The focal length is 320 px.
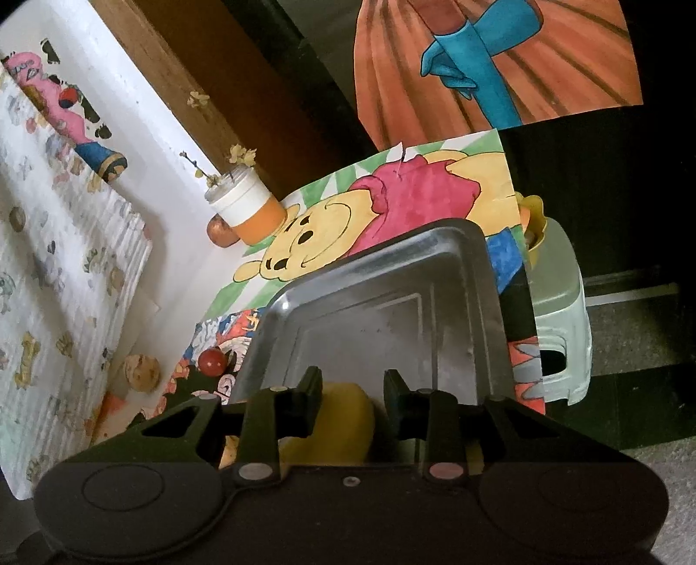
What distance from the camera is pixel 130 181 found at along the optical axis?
1.382 feet

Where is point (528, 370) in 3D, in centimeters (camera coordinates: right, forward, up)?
(8.5, 13.8, -3.4)

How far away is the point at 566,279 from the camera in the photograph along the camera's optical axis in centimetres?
45.5

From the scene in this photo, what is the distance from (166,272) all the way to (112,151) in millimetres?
236

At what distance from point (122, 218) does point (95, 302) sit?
0.134 metres

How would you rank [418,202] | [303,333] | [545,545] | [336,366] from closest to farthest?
[545,545], [336,366], [303,333], [418,202]

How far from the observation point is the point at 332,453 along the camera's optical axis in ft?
0.380

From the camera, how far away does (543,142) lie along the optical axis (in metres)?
0.508

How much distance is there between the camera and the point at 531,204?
1.491ft

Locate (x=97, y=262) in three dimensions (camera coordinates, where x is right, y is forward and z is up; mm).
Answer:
(-352, 344, 51)

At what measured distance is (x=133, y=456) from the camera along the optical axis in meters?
0.052

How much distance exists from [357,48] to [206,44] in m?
0.274

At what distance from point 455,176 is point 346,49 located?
39.7 cm

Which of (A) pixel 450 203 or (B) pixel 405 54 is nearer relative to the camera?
(A) pixel 450 203

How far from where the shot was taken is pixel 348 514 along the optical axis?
0.045 m

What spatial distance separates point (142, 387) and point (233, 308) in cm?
15.7

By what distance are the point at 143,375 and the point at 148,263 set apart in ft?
0.679

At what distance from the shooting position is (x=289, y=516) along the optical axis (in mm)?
44

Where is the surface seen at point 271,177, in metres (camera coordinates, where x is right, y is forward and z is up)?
(-0.135, 0.507, 0.205)

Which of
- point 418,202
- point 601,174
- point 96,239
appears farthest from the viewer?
point 601,174

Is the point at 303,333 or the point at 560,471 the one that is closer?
the point at 560,471

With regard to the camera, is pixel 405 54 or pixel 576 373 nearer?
pixel 405 54

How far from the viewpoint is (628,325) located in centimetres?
63.9
